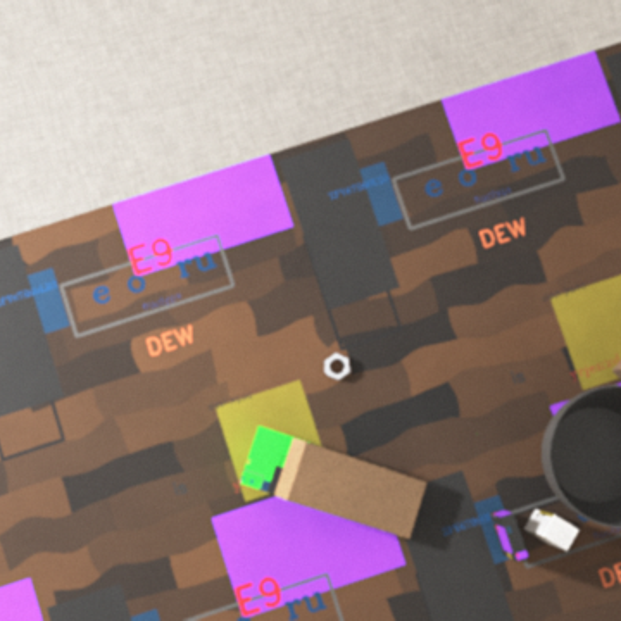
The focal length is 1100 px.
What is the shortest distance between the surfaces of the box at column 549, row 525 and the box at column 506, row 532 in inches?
0.5
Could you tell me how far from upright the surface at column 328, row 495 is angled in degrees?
67
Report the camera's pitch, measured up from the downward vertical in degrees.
7
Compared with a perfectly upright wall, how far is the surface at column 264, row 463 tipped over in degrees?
90
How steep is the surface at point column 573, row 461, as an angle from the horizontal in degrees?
0
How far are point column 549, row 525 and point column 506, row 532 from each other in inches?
1.4
